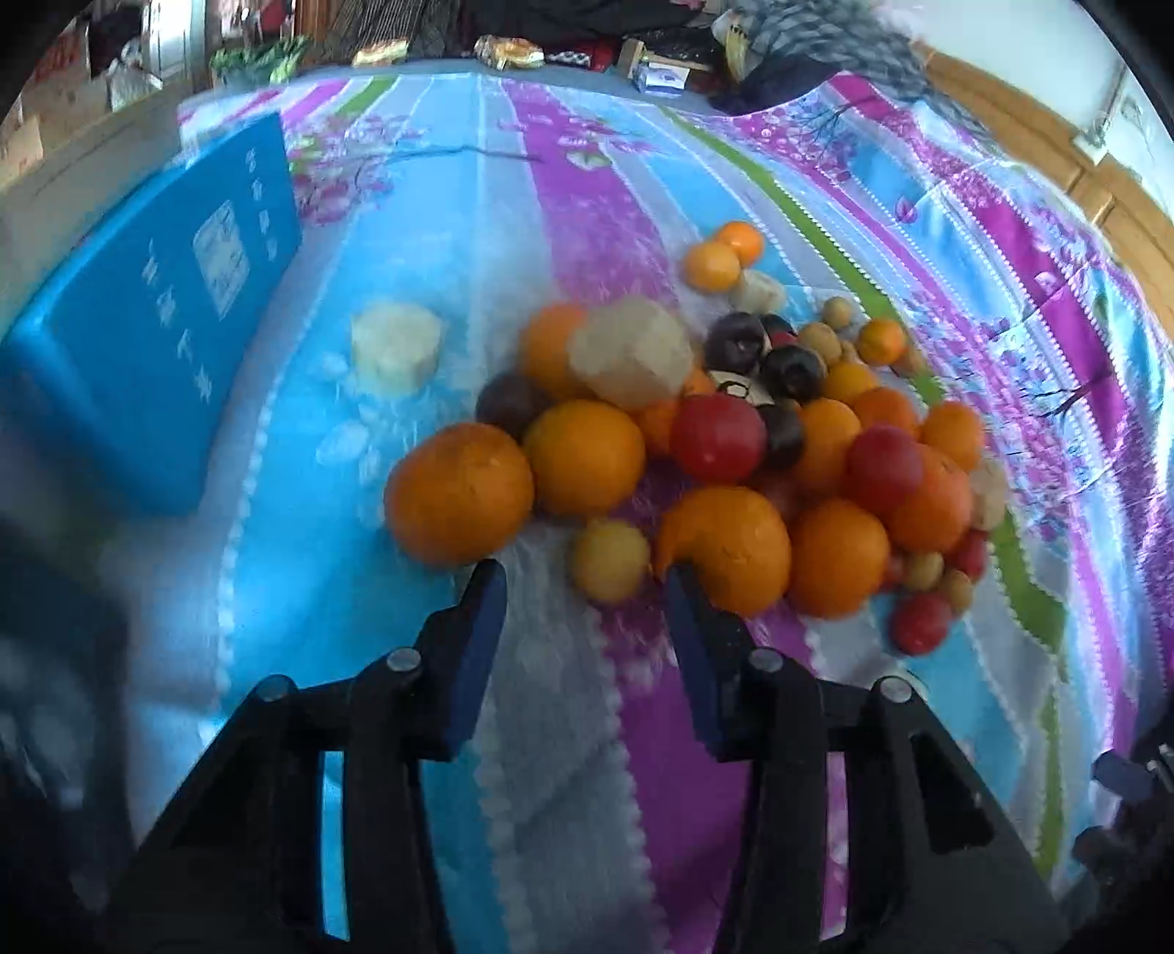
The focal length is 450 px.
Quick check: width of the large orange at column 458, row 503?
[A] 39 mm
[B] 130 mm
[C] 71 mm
A
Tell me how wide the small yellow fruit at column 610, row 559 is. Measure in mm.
23 mm
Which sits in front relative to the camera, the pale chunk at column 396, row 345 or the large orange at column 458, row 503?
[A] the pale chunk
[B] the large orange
B
